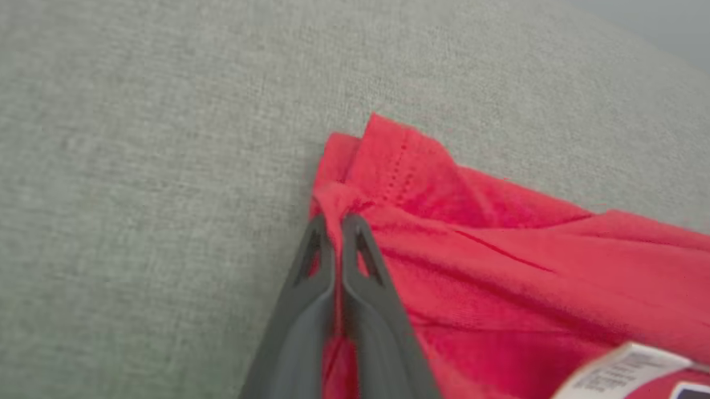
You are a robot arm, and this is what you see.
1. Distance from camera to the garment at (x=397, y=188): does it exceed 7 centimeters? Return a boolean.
true
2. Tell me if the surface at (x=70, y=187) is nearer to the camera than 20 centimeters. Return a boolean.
true
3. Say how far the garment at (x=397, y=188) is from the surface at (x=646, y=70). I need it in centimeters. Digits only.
26.0
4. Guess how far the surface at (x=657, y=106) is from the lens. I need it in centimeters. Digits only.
25.1
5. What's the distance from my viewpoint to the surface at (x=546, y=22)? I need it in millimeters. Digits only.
257
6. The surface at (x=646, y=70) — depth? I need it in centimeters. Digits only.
27.8
